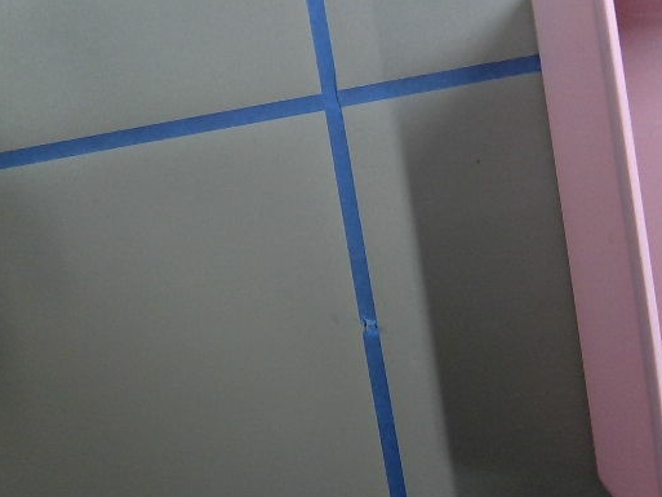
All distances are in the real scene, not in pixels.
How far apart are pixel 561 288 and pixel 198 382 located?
0.224m

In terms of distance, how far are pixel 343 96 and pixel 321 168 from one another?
0.144ft

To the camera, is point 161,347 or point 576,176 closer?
point 576,176

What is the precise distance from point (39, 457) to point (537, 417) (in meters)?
0.305

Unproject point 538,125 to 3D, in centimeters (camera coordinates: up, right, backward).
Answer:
(7.1, 12.0, -35.5)

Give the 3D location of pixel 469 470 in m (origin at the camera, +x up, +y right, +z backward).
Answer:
(-0.133, 0.083, -0.362)

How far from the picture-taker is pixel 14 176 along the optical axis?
357 millimetres

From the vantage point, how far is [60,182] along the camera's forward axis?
357 mm

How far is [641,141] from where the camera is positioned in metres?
0.352

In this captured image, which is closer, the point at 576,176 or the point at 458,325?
the point at 576,176

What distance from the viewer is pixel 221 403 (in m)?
0.362

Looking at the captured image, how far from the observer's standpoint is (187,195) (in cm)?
35.7

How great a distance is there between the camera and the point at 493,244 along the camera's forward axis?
357 millimetres

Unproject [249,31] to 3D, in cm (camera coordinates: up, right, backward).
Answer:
(12.7, -4.8, -35.4)

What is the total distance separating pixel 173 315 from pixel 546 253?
0.225 metres

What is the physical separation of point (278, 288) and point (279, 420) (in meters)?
0.080

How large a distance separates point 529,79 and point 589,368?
17.0cm

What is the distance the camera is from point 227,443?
1.188 ft

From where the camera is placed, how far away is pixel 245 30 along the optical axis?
0.354m

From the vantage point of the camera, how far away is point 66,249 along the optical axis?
35.9 centimetres
